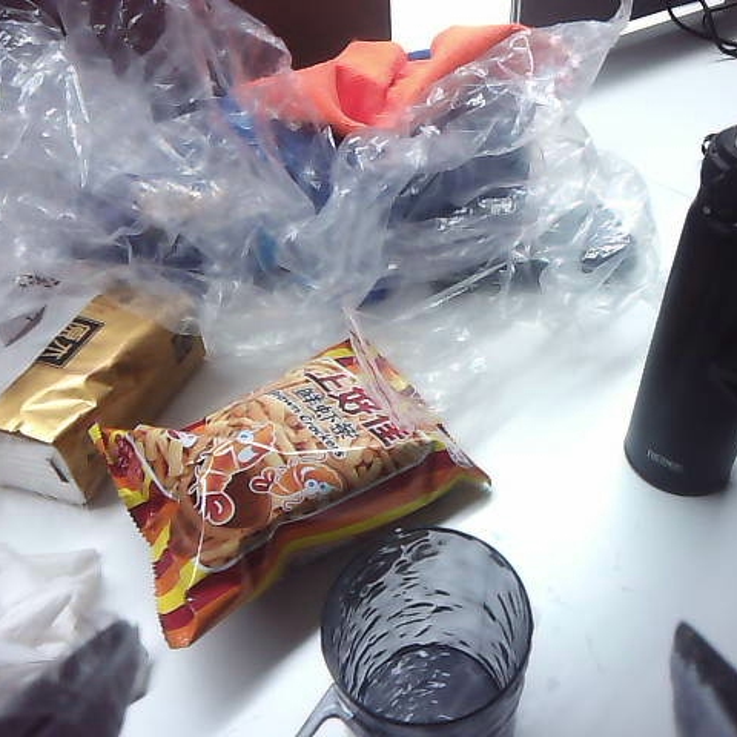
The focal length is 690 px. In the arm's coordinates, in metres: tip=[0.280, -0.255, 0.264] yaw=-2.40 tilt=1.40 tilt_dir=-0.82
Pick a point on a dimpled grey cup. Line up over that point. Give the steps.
Dimpled grey cup: at (427, 630)
Going straight down, the gripper lands: below the image
Error right in the image ~ -0.015 m
Error up in the image ~ 0.123 m
Image right, in the arm's axes = (cos(yaw), sin(yaw)) = (cos(-2.40), sin(-2.40)) = (-0.737, -0.675)
Image up, in the arm's axes = (-sin(yaw), cos(yaw)) = (0.675, -0.737)
Move = error right * image right + error up * image up = -0.015 * (-0.737, -0.675) + 0.123 * (0.675, -0.737) = (0.094, -0.081) m
Goal = tip + move = (0.280, -0.255) + (0.094, -0.081) = (0.374, -0.336) m
Length of the move = sqrt(0.094**2 + (-0.081)**2) = 0.124 m
Lined up already (within 0.02 m)? 0.124 >= 0.02, so no
